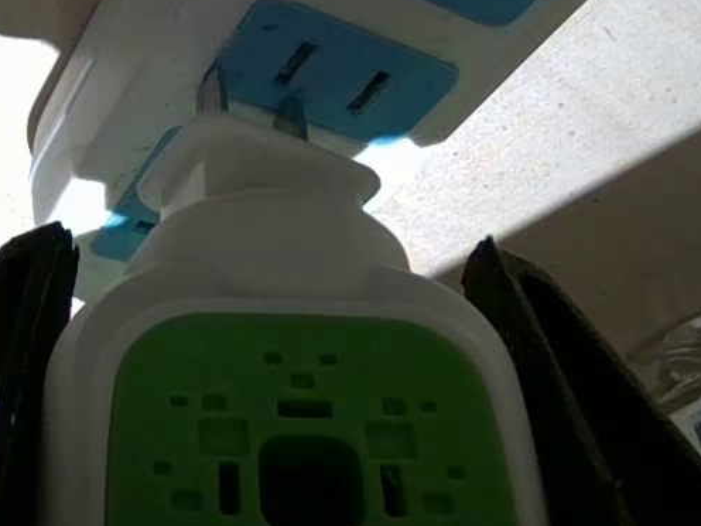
**Question:** Next, the distance between point [628, 125] and the white power strip located at [190, 0].
**Answer:** 11.7 cm

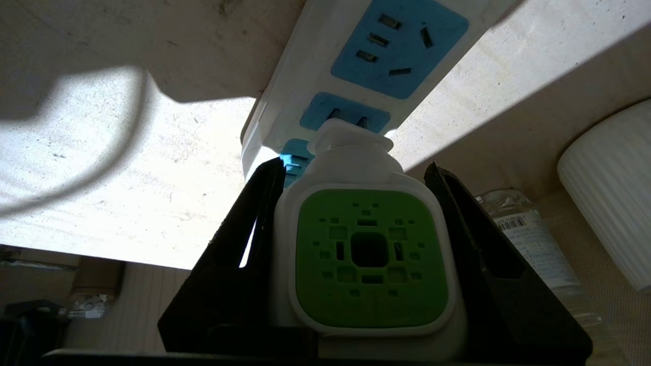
**Question:** Next, the distance between the white power strip located at [325, 61] and point [119, 202].
**Answer:** 16.3 cm

